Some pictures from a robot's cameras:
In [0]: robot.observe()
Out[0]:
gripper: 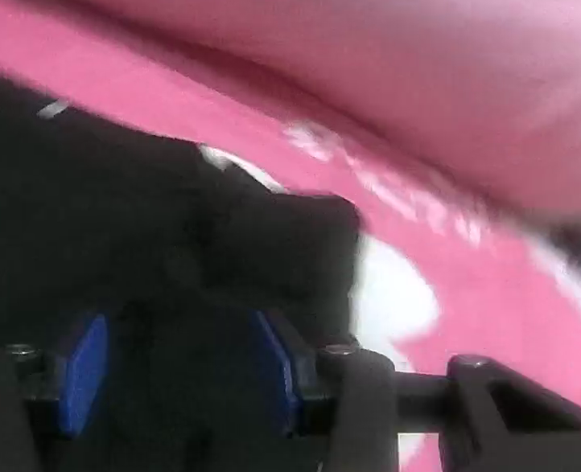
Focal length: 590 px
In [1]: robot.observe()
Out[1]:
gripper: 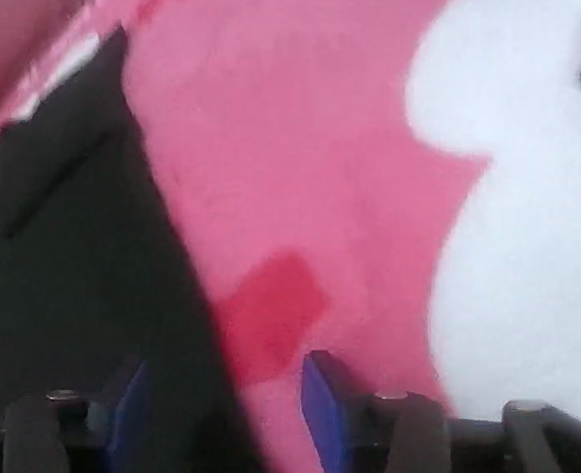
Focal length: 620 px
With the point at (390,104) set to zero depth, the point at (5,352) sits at 83 millimetres.
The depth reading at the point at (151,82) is 405 millimetres.
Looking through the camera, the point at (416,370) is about 142 millimetres away.
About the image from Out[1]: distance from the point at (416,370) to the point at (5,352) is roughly 228 millimetres
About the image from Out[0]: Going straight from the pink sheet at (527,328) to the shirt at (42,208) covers 283 millimetres.
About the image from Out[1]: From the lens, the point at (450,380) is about 135 millimetres away.
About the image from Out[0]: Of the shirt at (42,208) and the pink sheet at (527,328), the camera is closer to the shirt.
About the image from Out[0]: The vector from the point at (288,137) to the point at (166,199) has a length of 165 millimetres.
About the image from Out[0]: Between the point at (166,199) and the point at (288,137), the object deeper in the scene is the point at (288,137).
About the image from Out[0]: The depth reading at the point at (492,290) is 372 millimetres.
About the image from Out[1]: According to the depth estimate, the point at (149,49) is 456 millimetres from the camera.
